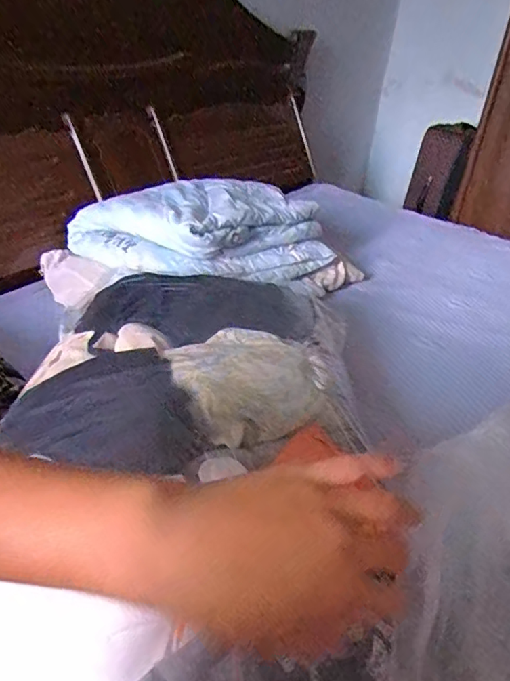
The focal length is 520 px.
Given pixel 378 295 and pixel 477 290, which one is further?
pixel 477 290

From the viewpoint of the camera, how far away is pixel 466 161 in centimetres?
211.2

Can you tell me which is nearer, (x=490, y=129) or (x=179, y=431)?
(x=179, y=431)

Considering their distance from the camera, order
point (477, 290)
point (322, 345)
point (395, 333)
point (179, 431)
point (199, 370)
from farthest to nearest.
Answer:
point (477, 290)
point (395, 333)
point (322, 345)
point (199, 370)
point (179, 431)

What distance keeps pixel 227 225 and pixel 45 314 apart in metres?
0.41

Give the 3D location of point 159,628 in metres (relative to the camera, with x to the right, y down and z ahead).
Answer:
(-0.080, 0.240, 0.432)

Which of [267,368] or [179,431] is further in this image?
[267,368]

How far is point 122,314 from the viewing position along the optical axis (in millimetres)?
764

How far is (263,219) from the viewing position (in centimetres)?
111.7

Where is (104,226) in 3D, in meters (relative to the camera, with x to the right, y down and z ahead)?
(-0.311, -0.235, 1.087)

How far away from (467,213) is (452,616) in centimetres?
201.5

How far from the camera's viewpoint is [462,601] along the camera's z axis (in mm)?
407

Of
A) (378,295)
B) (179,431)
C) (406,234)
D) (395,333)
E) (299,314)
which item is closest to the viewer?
(179,431)

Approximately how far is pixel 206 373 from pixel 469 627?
36.2 centimetres

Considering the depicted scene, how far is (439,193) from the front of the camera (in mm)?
2347

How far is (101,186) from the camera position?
1.45 m

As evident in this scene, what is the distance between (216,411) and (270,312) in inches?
11.01

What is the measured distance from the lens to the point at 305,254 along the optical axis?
1201 mm

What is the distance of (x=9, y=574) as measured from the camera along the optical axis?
0.22 metres

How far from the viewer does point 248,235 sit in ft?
3.53

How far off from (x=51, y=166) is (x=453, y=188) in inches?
64.74

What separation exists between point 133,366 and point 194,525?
43.2 cm

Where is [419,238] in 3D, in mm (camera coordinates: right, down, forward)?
(525, -326, 1680)
